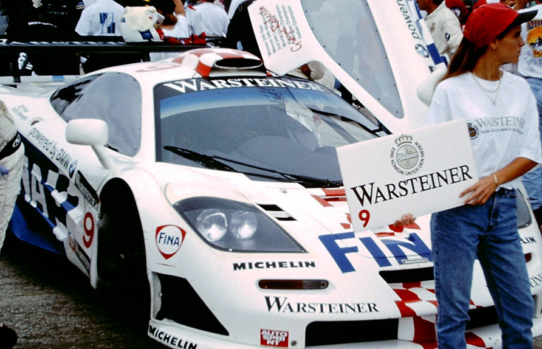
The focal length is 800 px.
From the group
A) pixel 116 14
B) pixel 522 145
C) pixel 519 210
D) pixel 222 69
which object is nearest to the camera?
pixel 522 145

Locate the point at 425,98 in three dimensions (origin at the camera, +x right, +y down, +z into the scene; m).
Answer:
(0.77, -0.38, 3.97)

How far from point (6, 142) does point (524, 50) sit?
4026 millimetres

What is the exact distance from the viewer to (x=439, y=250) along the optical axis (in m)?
3.00

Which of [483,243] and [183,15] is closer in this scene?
[483,243]

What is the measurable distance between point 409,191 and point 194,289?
0.98 m

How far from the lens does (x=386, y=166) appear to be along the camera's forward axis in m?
2.88

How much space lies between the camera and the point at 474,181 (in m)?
2.88

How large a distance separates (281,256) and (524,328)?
0.98m

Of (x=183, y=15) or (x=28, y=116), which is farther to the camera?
(x=183, y=15)

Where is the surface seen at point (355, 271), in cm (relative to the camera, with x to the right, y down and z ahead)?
(33, 39, 318)

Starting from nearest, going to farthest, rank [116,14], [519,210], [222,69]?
[519,210] → [222,69] → [116,14]

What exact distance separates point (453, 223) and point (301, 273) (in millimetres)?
630

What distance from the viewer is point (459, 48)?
9.91ft

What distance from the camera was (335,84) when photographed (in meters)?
5.36

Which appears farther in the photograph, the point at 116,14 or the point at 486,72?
the point at 116,14

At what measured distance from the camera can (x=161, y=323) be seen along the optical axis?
3424mm

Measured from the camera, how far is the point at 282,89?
4.62 m

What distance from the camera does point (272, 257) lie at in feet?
10.6

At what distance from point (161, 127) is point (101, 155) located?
345mm

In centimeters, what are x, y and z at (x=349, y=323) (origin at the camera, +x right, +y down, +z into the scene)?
(30, 58, 311)

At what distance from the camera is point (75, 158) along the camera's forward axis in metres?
4.52

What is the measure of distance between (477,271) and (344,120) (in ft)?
4.57
